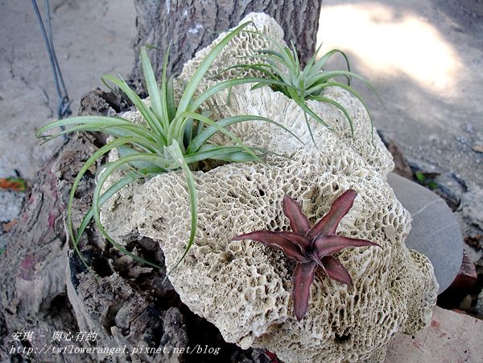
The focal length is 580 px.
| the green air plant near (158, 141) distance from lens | 49 cm. |
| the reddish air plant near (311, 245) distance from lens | 46 cm. |
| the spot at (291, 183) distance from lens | 50 cm. |
